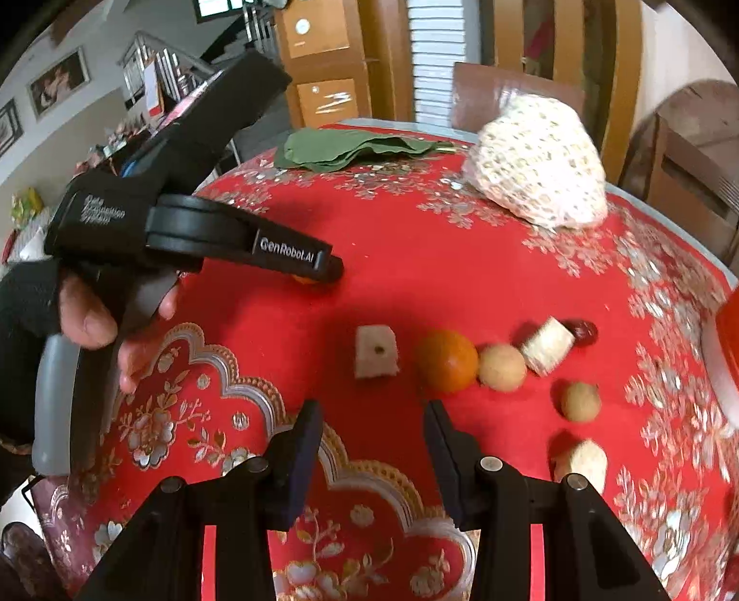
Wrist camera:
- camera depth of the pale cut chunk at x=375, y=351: 15cm
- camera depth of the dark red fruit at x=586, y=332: 15cm
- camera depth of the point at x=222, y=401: 16cm
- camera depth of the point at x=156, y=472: 13cm
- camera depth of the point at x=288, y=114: 228cm
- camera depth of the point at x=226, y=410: 16cm
